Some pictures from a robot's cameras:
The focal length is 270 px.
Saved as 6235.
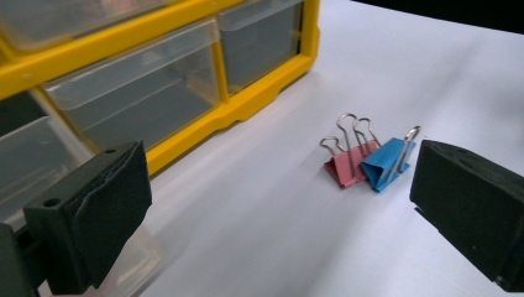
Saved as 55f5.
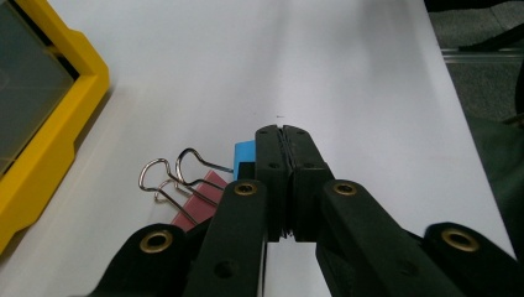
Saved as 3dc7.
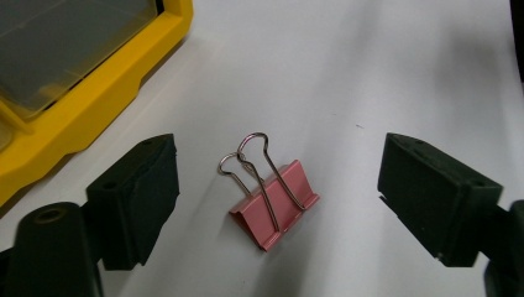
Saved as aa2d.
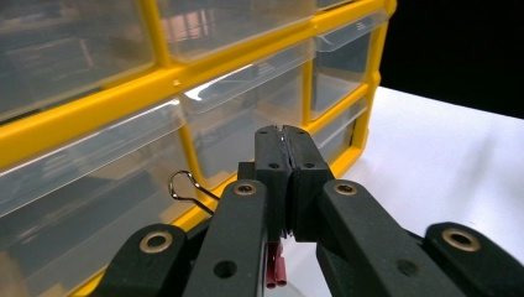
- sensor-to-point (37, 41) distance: 98 millimetres
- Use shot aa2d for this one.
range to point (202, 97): 144 millimetres
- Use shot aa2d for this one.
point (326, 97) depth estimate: 263 millimetres
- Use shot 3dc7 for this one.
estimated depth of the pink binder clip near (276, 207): 135 millimetres
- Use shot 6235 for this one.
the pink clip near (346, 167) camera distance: 212 millimetres
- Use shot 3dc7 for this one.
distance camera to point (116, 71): 158 millimetres
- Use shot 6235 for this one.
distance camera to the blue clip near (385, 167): 195 millimetres
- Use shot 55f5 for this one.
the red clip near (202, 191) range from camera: 145 millimetres
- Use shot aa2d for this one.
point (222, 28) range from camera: 144 millimetres
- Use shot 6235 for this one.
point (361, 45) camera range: 375 millimetres
